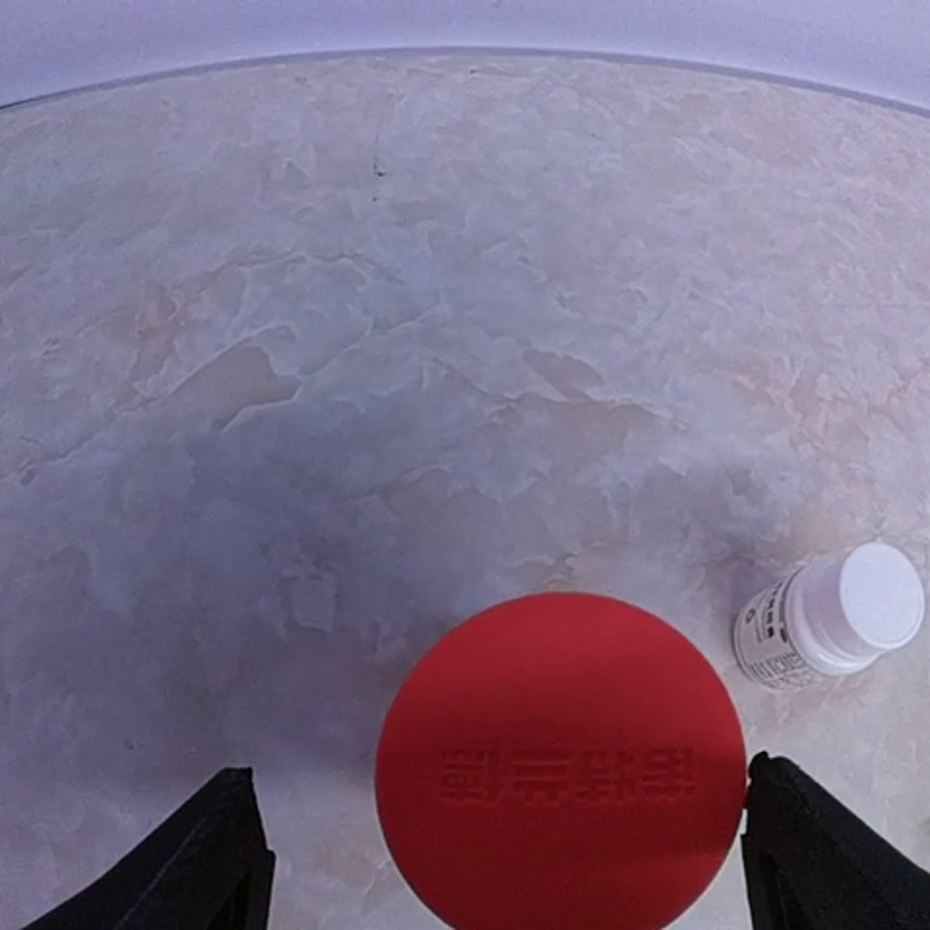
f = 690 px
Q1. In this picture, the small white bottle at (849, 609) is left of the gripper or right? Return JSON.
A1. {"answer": "right"}

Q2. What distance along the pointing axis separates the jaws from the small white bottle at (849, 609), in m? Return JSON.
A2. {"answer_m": 0.057}

